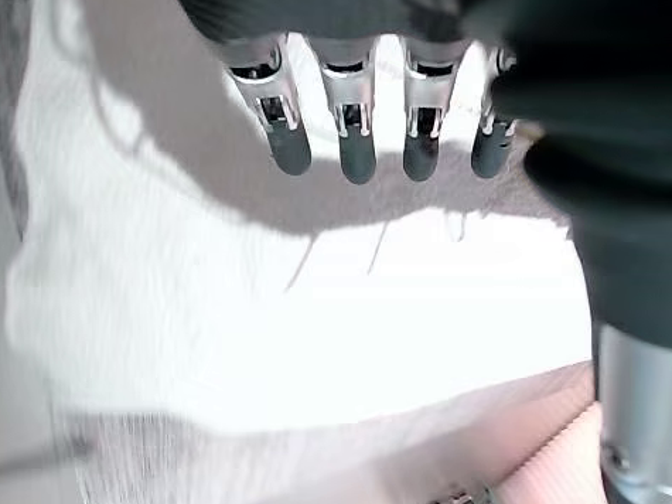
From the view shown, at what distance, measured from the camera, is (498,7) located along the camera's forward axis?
0.063m

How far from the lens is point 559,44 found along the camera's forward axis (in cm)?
6.1

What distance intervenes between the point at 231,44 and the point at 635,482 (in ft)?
0.472

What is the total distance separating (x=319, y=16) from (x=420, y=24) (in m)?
0.020

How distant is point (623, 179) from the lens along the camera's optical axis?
0.211 ft

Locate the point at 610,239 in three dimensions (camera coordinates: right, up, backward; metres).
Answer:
(0.045, 0.002, -0.071)

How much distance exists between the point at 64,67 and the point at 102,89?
0.052 ft

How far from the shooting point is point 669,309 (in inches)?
2.89

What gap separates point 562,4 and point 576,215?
32mm

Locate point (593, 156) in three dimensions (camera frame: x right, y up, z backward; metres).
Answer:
(0.038, 0.014, -0.066)

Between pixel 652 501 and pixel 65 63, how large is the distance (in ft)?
0.867

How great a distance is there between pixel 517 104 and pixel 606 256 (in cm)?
3.0

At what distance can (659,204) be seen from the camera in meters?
0.062

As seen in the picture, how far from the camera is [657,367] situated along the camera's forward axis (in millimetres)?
82

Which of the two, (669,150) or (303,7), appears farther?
(303,7)

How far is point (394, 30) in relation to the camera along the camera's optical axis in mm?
92

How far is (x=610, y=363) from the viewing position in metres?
0.091

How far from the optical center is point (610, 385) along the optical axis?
9.4 cm

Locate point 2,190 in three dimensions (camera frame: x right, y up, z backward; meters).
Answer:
(-0.154, 0.028, -0.222)

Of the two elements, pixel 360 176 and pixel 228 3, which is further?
pixel 360 176

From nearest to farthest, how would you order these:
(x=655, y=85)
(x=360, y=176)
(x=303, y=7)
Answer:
1. (x=655, y=85)
2. (x=303, y=7)
3. (x=360, y=176)

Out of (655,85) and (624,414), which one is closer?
(655,85)

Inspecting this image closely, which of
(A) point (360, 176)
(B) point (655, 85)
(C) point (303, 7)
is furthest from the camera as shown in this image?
(A) point (360, 176)
